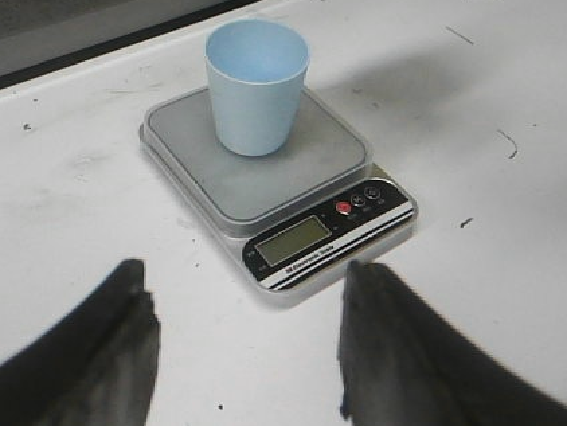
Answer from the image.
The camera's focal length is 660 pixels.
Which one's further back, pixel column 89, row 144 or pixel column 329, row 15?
pixel column 329, row 15

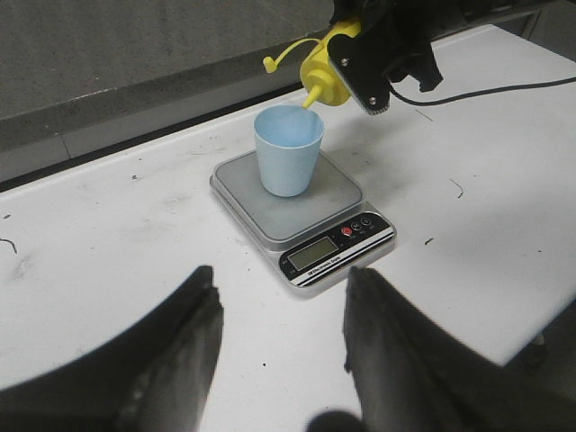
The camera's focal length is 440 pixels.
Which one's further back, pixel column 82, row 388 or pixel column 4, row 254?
pixel column 4, row 254

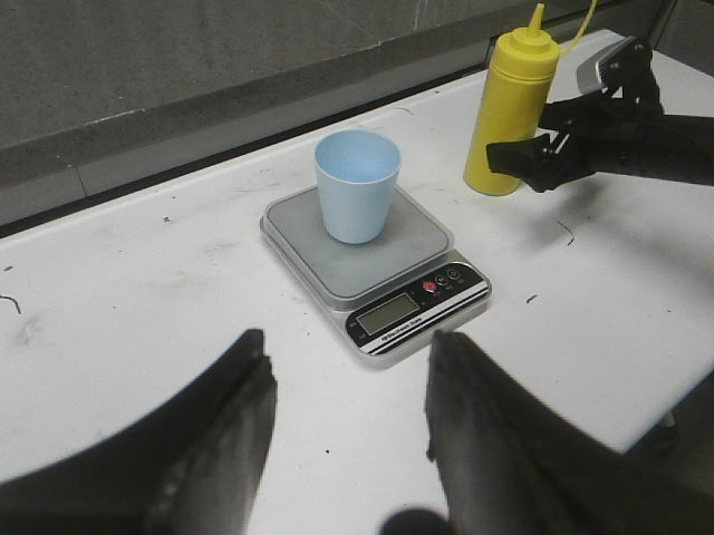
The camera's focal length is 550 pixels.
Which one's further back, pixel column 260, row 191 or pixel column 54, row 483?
pixel column 260, row 191

